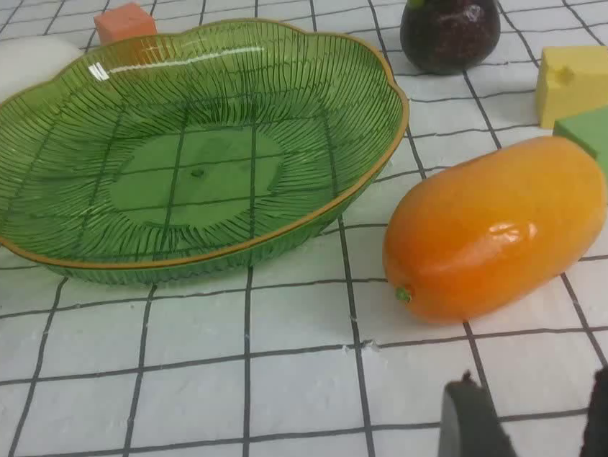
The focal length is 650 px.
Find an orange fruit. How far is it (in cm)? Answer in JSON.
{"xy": [493, 226], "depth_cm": 24.9}
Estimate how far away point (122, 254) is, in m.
0.349
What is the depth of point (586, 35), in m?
0.457
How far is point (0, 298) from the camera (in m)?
0.333
